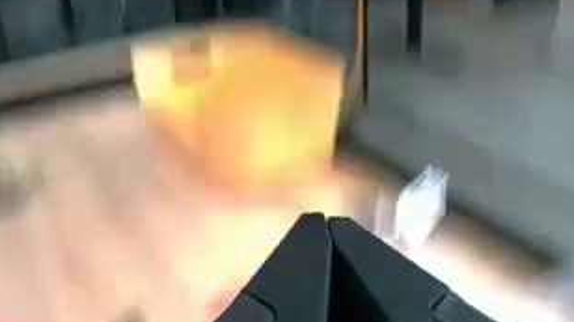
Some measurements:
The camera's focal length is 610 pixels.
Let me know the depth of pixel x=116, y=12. 368.2 centimetres, roughly.
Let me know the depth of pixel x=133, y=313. 38.8 centimetres, roughly.
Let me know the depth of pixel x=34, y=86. 74.8 centimetres, roughly.
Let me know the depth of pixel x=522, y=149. 242.1 centimetres, roughly.
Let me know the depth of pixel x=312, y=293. 7.5 centimetres, roughly.
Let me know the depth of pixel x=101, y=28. 370.7 centimetres, roughly.
